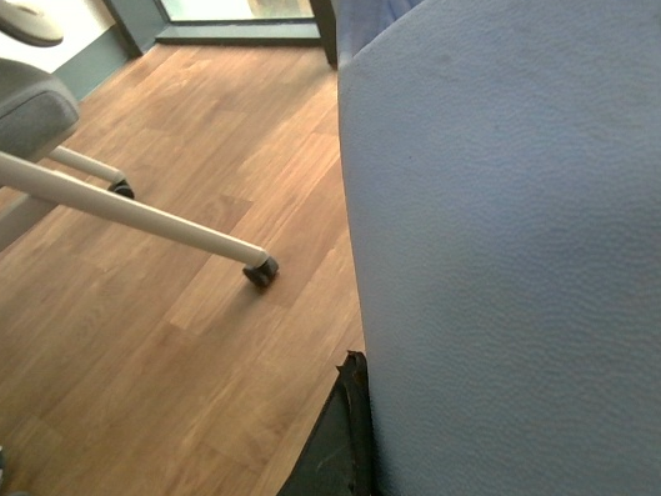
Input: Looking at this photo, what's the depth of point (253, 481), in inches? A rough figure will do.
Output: 24 inches
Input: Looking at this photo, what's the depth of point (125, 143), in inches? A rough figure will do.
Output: 51 inches
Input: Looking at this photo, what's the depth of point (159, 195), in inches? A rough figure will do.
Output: 43 inches
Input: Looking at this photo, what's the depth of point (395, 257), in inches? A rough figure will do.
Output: 3 inches
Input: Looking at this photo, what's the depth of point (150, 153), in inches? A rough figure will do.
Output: 48 inches
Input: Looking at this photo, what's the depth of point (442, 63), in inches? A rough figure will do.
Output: 3 inches
